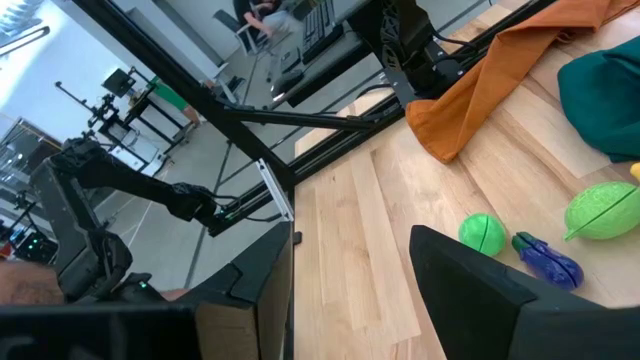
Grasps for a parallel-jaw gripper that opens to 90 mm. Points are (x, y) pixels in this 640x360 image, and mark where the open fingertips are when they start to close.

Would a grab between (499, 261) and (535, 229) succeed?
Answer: No

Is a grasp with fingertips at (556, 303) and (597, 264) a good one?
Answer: Yes

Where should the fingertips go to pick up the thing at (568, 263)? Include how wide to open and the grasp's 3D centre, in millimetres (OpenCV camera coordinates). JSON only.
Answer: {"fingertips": [[525, 279], [566, 248]], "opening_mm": 52, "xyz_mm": [238, 84, 333]}

